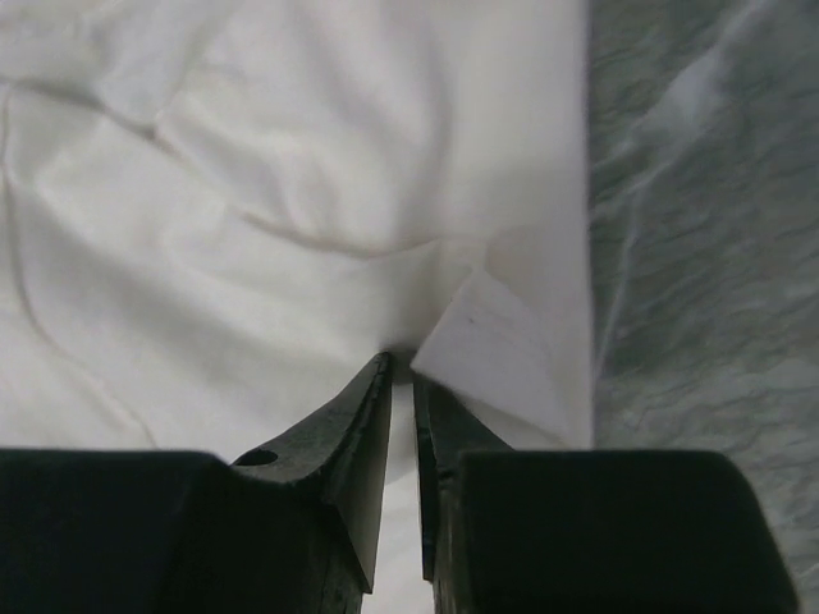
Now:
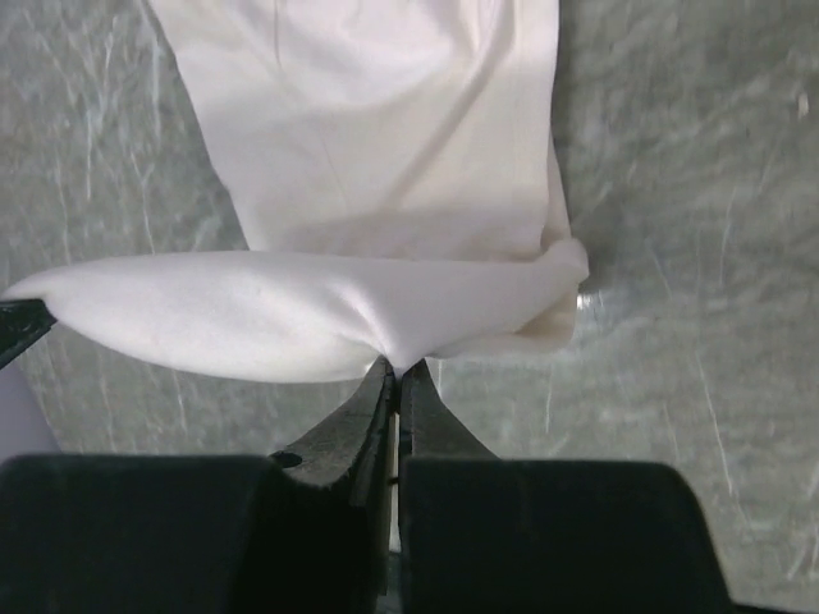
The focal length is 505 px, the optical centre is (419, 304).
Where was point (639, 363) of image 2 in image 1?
out of view
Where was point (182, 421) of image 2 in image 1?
out of view
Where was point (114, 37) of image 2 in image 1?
out of view
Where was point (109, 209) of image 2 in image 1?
out of view
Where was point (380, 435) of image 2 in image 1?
on the gripper
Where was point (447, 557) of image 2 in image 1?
on the gripper
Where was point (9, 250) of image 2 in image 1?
out of view
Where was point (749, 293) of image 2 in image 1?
out of view
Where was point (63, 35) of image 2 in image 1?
out of view
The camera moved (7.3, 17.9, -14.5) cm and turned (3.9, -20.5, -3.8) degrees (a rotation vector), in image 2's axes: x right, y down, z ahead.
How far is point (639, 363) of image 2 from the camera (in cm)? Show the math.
Match in image 1: out of view, so can't triangulate
Estimated depth ≈ 28.4 cm
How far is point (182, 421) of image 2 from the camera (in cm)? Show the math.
Match in image 1: out of view, so can't triangulate
Estimated depth ≈ 52.1 cm
